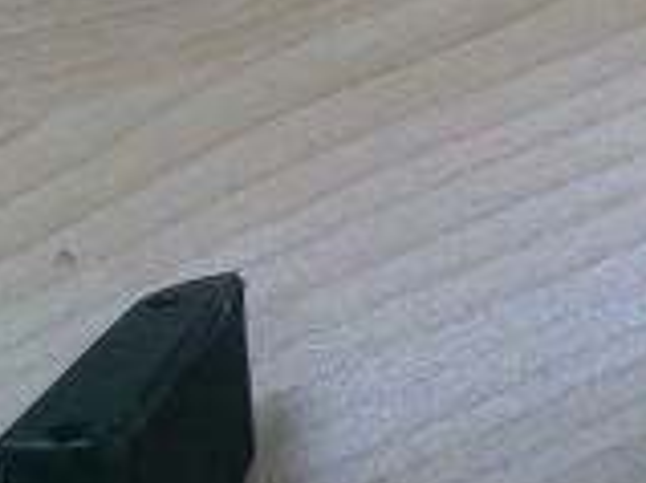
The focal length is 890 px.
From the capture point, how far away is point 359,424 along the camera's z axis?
111mm

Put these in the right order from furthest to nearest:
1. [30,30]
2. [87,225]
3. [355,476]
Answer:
[30,30] → [87,225] → [355,476]

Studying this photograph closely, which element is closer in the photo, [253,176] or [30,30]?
[253,176]

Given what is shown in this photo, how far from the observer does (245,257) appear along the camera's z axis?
126 millimetres

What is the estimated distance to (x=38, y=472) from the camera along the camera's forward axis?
63mm

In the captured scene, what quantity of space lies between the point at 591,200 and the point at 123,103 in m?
0.073

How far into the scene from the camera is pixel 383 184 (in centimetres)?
12.9

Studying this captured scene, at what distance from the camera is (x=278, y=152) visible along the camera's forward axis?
135 millimetres

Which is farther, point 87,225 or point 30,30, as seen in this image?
point 30,30

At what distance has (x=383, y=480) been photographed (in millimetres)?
107

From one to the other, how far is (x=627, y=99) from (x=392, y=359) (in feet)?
0.184

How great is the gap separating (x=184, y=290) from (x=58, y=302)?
1.68 inches

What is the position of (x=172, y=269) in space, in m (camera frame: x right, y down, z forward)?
(-0.020, 0.004, 0.126)

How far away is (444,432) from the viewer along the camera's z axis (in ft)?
0.357

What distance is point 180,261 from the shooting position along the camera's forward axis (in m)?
0.127

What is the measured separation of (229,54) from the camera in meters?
0.146

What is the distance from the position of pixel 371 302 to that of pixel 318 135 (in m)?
0.030

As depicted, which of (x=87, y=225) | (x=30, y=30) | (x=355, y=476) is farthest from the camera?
(x=30, y=30)

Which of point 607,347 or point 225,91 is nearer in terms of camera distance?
point 607,347

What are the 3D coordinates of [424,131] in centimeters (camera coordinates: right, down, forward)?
(1.6, -1.6, 13.3)

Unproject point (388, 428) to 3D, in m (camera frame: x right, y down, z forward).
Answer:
(0.008, 0.024, 0.110)

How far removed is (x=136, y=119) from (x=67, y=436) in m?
0.084

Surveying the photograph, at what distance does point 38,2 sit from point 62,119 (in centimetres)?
2.6
